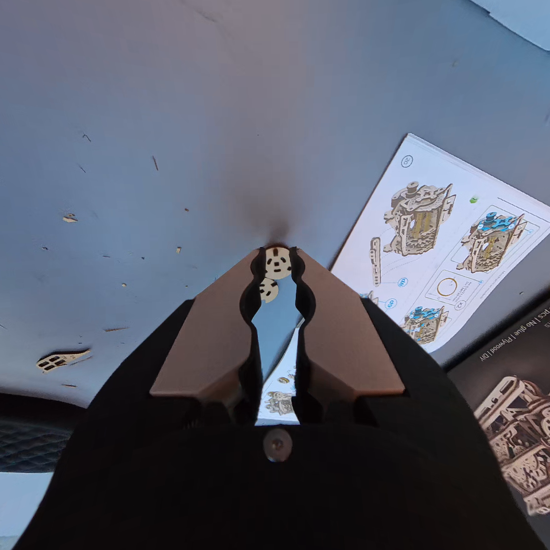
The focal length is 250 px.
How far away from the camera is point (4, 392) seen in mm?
227

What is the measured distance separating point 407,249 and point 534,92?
9.9cm

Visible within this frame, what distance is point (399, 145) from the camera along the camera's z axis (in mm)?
133

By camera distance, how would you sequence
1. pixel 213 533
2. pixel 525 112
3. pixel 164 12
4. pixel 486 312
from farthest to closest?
pixel 486 312 > pixel 525 112 > pixel 164 12 > pixel 213 533

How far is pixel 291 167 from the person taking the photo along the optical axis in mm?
136

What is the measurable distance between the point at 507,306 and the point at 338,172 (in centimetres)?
20.7

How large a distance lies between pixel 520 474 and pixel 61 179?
0.381 metres

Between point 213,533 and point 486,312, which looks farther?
point 486,312

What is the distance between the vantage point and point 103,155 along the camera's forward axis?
0.415 feet

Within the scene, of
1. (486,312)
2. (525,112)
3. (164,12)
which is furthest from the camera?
(486,312)

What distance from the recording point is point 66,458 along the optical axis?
54 millimetres

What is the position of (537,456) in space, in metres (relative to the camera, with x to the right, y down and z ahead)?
(0.209, 0.143, 0.191)

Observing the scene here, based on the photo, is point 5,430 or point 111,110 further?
point 5,430

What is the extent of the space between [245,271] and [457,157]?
0.454 feet

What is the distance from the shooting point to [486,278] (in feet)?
0.631

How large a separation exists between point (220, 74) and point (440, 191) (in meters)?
0.138

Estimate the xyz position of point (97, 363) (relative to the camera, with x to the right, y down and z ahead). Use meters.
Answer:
(-0.149, 0.074, 0.215)

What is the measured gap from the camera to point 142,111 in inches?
4.61

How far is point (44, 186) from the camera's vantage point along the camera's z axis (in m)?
0.133

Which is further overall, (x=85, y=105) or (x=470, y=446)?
(x=85, y=105)

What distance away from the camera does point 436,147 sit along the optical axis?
13.5cm

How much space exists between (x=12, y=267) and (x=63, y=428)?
16.8cm

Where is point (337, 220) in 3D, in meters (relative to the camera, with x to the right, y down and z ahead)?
(0.040, -0.035, 0.156)
